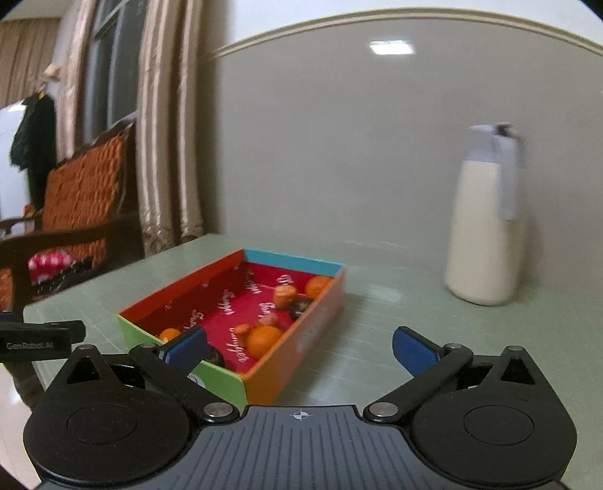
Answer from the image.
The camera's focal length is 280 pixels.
Please tell me the depth of pixel column 266, row 116 as seen from the camera. A rough figure will do. Say it as you would aloud. Answer: six hundred nineteen millimetres
Please tell me the depth of pixel column 327, row 160 as seen from the camera. A rough figure will do. Say it as you would aloud. Answer: five hundred seventy-seven millimetres
Please tell me the depth of pixel column 233, row 265 as seen from the camera. A rough figure will do. Say it as you would aloud. Answer: four hundred fifteen millimetres
Please tell me the depth of pixel column 418, row 330 as seen from the camera. A rough figure will do. Say it as you would aloud. Answer: three hundred twenty millimetres
Please tell me the depth of pixel column 107, row 287 as seen from the camera. A rough figure will do. Say it as you would aloud. Answer: four hundred twenty-three millimetres
Please tell me the depth of pixel column 304, row 97 as seen from the camera. A rough figure will do. Say it as you would aloud. Answer: five hundred fifty-eight millimetres
